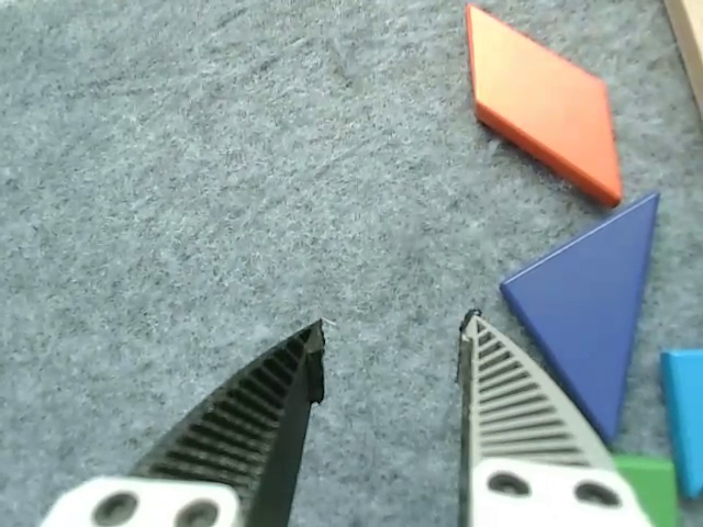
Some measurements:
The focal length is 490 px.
**How far off is the dark-blue wooden triangle near column 589, row 312 from whoever took this picture?**
Depth: 127mm.

**i need the depth for the surface at column 539, row 335**
Approximately 129mm.

**How much distance separates the camera from the surface at column 88, row 506?**
About 70mm.

**Where along the depth axis is the surface at column 381, row 497, counting from the camera?**
Roughly 139mm from the viewpoint.

**What's the depth of the surface at column 664, row 355 in this frame?**
The camera is 125mm from the surface at column 664, row 355.

**distance from camera to the surface at column 87, row 455?**
Roughly 163mm.

**Could you estimate how far the surface at column 644, row 90 is from the camera?**
Estimated at 143mm.

**How far from the surface at column 381, row 497 is the dark-blue wooden triangle near column 589, row 312?**
Straight line: 75mm.

